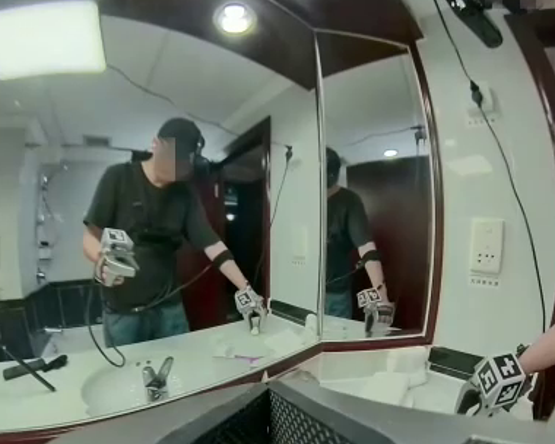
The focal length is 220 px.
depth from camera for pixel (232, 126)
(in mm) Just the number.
1622
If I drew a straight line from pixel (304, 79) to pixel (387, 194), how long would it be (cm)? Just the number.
64.4
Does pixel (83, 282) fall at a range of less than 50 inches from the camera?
no
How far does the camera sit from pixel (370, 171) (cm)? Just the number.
90.9
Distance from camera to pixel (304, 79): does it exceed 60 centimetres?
yes
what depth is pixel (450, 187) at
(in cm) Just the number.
59.8
